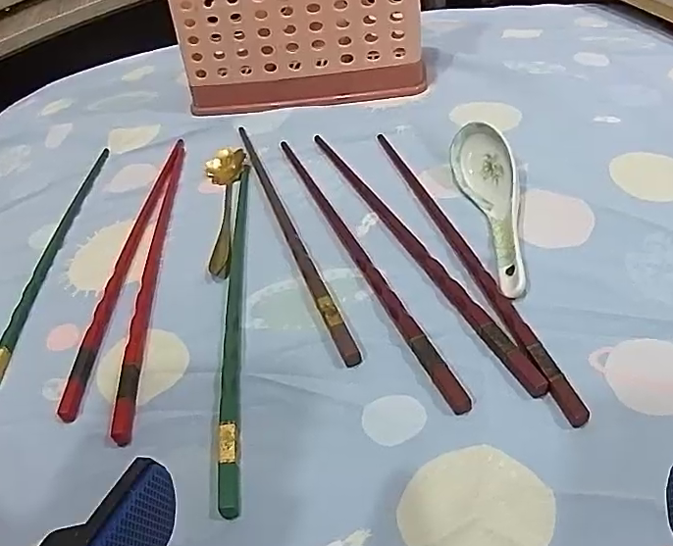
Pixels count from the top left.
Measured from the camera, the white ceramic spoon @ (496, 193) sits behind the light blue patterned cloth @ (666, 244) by 0.045 meters.
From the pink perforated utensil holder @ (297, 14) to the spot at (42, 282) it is 0.244 meters.
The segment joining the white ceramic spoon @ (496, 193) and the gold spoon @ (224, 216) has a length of 0.154 meters.
